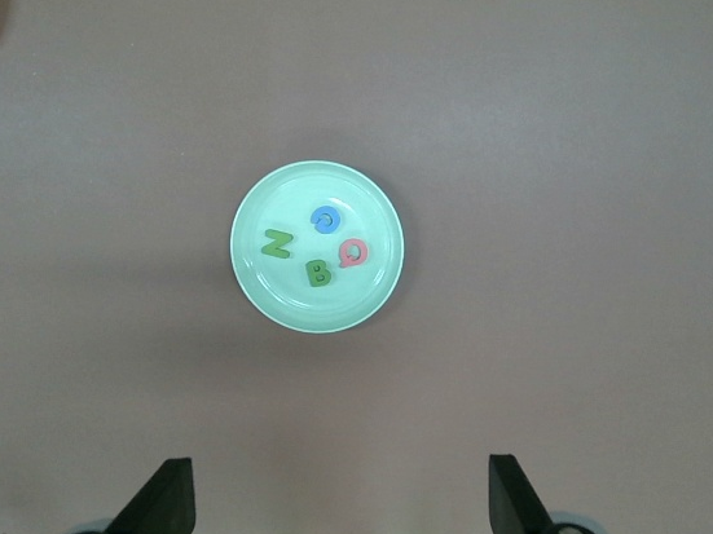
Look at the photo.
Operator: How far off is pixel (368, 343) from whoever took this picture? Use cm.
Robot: 61.5 cm
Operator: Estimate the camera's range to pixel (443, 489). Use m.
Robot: 0.639 m
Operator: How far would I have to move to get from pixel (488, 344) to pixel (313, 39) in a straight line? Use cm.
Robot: 40.9 cm
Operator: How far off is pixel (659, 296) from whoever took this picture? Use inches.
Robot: 23.1 in
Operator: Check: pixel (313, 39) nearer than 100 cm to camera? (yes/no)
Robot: yes
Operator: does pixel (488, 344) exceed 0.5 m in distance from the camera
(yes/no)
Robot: yes
